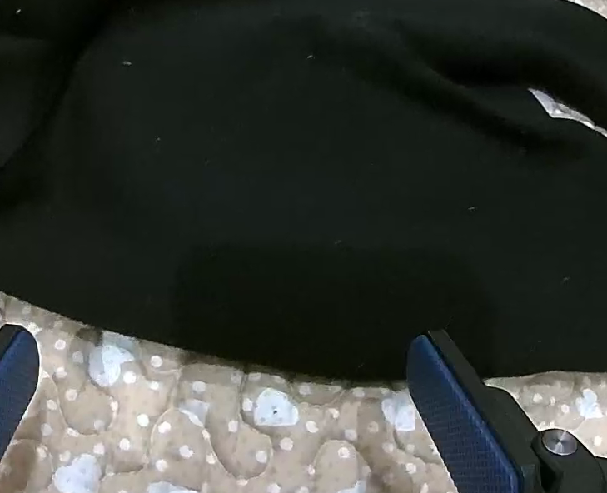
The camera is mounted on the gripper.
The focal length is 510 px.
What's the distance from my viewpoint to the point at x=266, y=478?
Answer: Roughly 0.13 metres
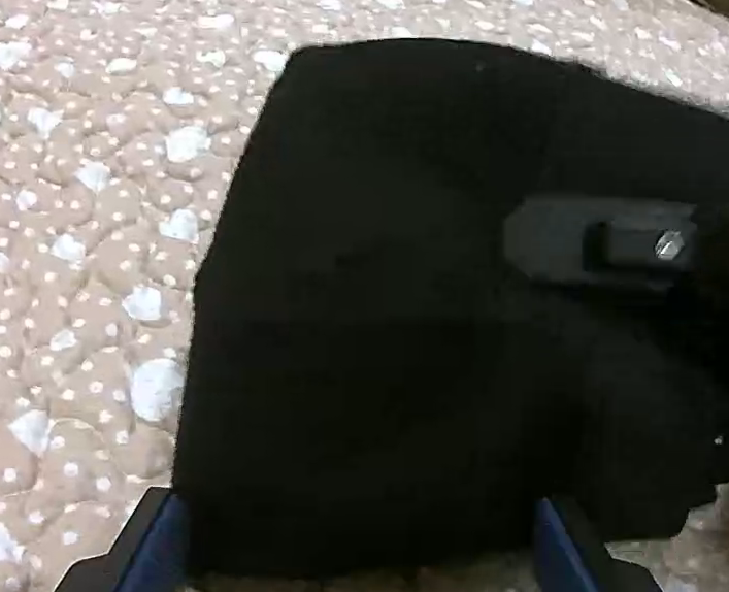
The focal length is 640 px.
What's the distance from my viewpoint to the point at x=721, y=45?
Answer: Roughly 0.40 metres
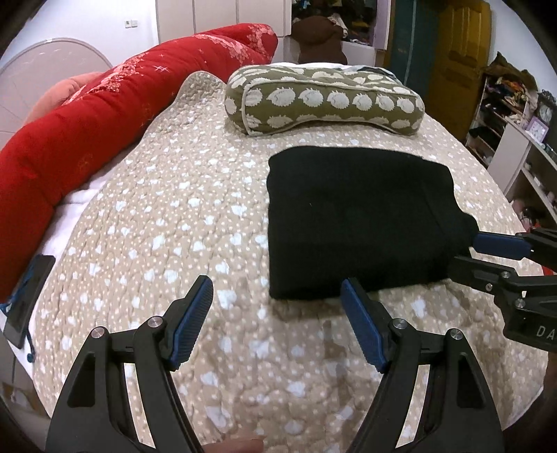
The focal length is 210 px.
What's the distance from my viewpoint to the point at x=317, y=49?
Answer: Roughly 1.39 metres
